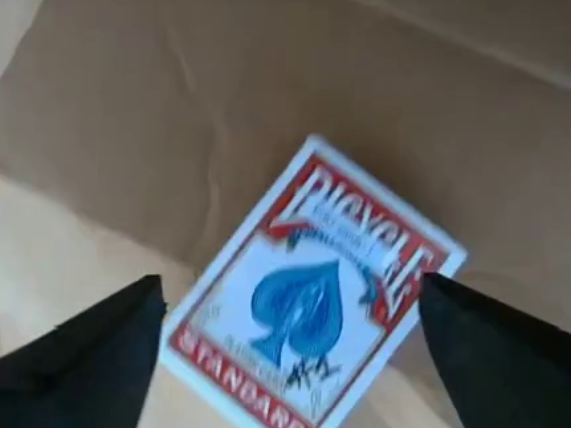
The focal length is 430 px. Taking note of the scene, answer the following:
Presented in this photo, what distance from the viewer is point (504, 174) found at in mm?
175

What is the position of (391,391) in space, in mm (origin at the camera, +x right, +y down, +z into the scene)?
(40, 67, 162)

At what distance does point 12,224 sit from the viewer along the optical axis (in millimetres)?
169

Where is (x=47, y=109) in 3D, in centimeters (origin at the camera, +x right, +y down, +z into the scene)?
(-10.1, -4.4, 17.7)

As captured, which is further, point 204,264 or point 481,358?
point 204,264

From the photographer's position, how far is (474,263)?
6.68 inches

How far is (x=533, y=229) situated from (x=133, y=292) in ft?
0.506

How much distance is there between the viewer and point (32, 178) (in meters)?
0.173

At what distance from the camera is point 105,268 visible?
16.7cm

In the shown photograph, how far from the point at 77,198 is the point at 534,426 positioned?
16.7 centimetres

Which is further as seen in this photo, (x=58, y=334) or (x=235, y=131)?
(x=235, y=131)

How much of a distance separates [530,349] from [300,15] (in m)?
0.159

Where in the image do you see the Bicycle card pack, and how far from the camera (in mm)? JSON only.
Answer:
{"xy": [313, 296], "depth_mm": 153}

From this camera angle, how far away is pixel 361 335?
0.152m

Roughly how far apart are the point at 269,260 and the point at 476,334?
82mm

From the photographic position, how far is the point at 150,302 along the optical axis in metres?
0.083

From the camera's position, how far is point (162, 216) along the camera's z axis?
0.171 meters
